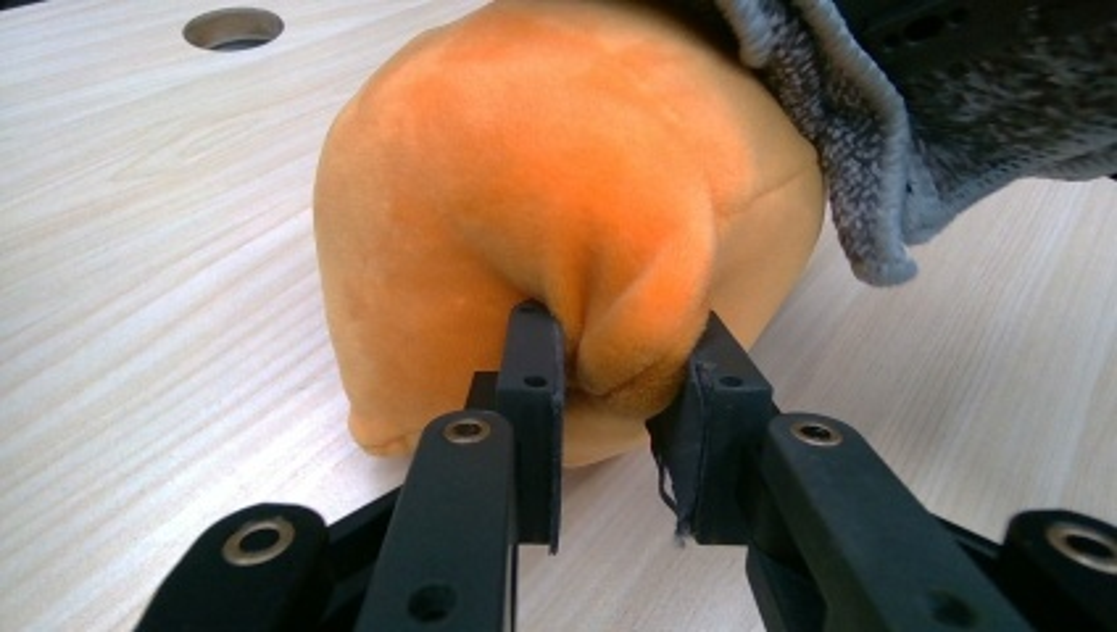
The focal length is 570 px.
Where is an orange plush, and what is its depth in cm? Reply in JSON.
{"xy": [572, 164], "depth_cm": 7.8}
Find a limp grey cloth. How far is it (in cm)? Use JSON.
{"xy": [926, 140], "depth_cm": 12.6}
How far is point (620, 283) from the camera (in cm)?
7.9
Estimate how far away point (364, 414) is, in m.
0.134
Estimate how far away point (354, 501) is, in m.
0.156
